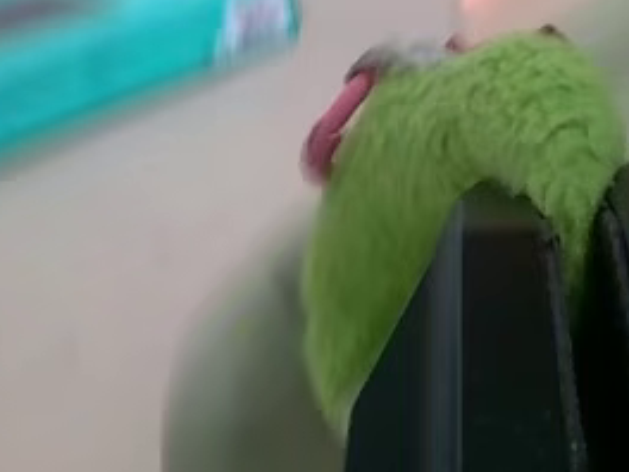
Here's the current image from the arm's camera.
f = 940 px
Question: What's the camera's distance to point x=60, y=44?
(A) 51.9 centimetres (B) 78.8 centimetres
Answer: (A) 51.9 centimetres

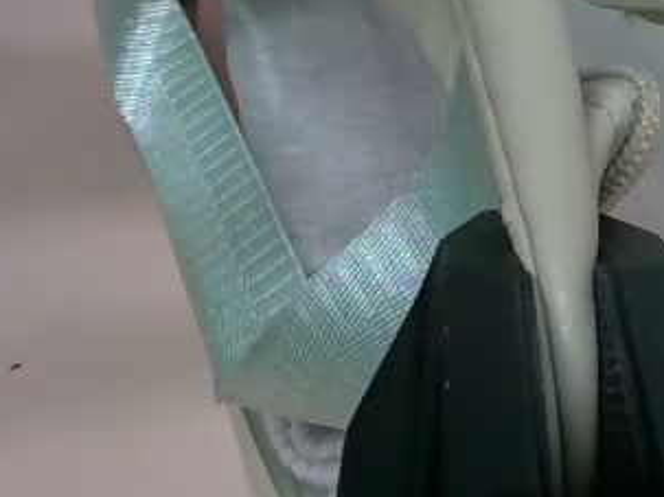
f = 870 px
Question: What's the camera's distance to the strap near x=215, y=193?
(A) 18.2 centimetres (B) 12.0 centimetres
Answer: (A) 18.2 centimetres

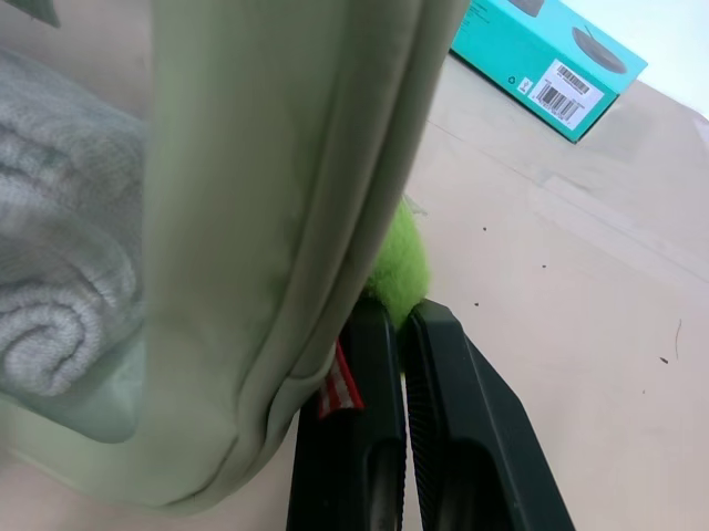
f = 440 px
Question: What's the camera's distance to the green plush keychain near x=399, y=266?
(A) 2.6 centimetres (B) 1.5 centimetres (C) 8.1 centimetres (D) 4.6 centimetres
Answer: (C) 8.1 centimetres

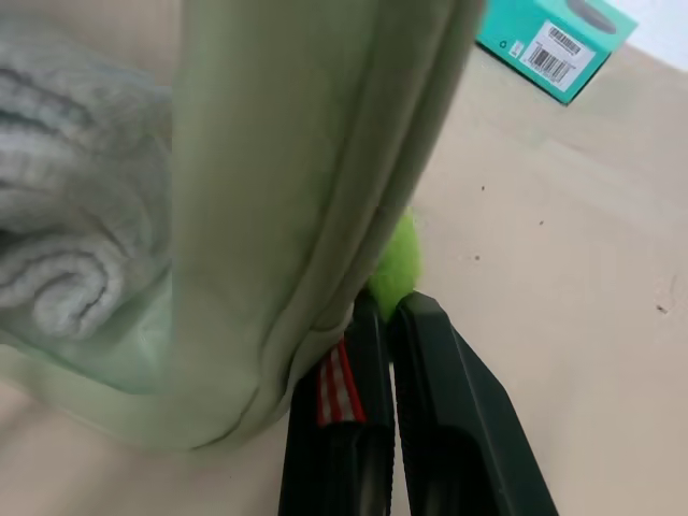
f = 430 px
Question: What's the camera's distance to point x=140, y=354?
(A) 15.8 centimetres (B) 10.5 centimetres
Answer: (B) 10.5 centimetres

